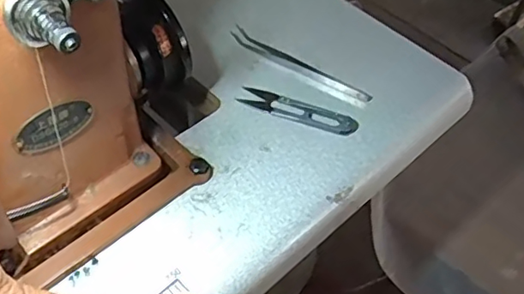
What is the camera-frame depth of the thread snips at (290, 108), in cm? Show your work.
Edge pixels: (237, 98), (352, 133)
True span across the line of sight ≈ 10.6 cm
Span in the image = sqrt((352 - 237)^2 + (133 - 98)^2) = 120 px
Focal length ≈ 560 px
Depth = focal length * true span / span in the image = 560 * 10.6 / 120 = 49.5 cm
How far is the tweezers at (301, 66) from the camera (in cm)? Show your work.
Edge pixels: (231, 31), (367, 102)
True span across the line of sight ≈ 14.6 cm
Span in the image = sqrt((367 - 231)^2 + (102 - 31)^2) = 153 px
Depth = focal length * true span / span in the image = 560 * 14.6 / 153 = 53.4 cm
